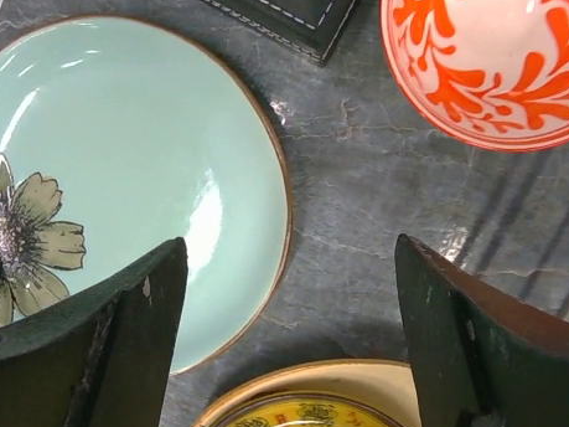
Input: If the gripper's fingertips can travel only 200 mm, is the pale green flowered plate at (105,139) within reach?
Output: yes
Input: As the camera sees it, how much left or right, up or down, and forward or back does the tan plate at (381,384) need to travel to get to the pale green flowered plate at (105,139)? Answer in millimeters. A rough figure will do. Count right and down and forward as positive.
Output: (-151, -133, +6)
